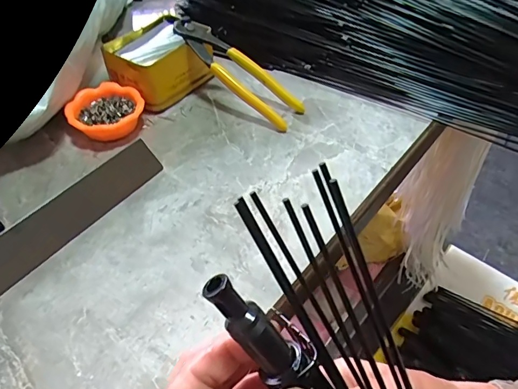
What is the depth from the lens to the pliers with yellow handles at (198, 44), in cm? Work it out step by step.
Opposite edges: (173, 27), (286, 123)
Physical size parallel to the image plane ≈ 16.4 cm
Apparent size = √((286 − 173)² + (123 − 27)²) = 148 px
Focal length ≈ 420 px
Distance = focal length × physical size / apparent size = 420 × 16.4 / 148 = 46.5 cm
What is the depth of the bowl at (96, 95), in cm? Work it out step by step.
Opposite edges: (64, 108), (144, 108)
Physical size parallel to the image plane ≈ 8.4 cm
Apparent size = 144 − 64 = 80 px
Distance = focal length × physical size / apparent size = 420 × 8.4 / 80 = 44.1 cm
